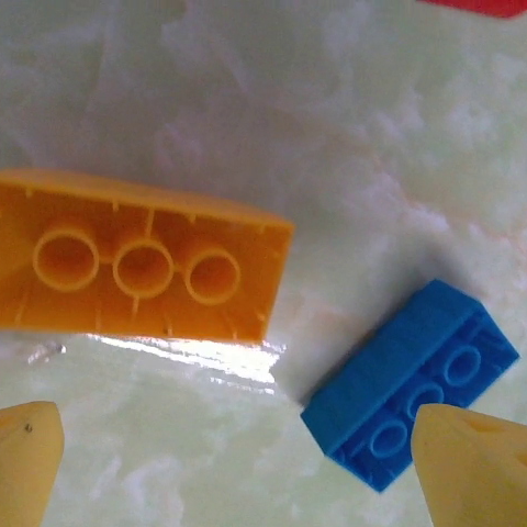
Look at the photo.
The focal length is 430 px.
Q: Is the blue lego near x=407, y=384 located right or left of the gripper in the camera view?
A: Right
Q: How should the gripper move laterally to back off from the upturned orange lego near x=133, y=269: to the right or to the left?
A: Right
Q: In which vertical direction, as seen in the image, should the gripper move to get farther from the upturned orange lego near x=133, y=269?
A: Down
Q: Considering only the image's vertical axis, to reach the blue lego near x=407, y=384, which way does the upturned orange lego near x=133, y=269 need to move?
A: Down
